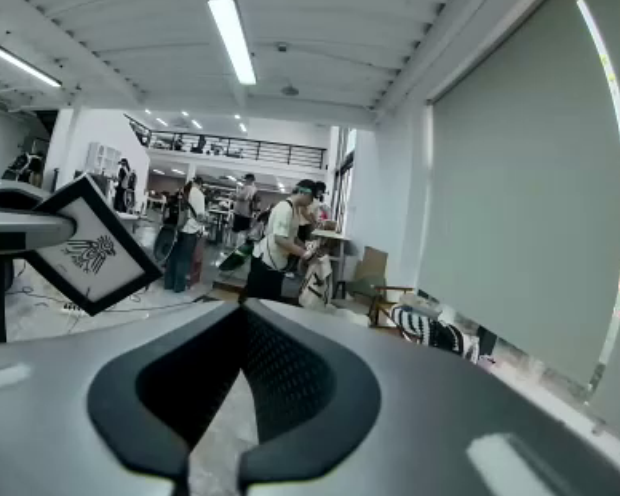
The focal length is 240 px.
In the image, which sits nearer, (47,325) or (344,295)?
(47,325)

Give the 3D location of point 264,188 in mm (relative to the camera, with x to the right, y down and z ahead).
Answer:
(-969, -1292, 5104)

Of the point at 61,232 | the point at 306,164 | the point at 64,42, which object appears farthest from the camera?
the point at 306,164

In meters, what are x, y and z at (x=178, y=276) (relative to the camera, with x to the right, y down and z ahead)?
(-1.689, 0.436, 2.910)

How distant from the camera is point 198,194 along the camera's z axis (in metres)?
2.940

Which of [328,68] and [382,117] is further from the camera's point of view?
[382,117]

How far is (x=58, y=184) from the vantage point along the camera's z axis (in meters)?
2.932

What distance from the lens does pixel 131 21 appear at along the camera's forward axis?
4.048ft

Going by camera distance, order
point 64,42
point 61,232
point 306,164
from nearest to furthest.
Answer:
1. point 61,232
2. point 64,42
3. point 306,164

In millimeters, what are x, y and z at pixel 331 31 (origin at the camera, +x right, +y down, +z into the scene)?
(307, -1859, 1636)

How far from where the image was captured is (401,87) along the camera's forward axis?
2.239 metres

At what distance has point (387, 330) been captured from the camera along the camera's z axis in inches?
82.68

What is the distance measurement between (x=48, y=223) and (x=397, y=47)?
2.695m

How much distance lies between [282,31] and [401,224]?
2.194 meters

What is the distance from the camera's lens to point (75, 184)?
0.155 m

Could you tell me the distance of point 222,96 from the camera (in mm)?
2993

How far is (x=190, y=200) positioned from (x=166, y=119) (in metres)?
2.745

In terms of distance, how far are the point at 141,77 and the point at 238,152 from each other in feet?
8.630

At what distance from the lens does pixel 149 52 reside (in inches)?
69.70

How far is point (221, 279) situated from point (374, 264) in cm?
206.6

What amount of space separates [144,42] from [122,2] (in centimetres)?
66.7

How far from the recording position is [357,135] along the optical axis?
4.456m

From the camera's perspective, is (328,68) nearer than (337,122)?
Yes
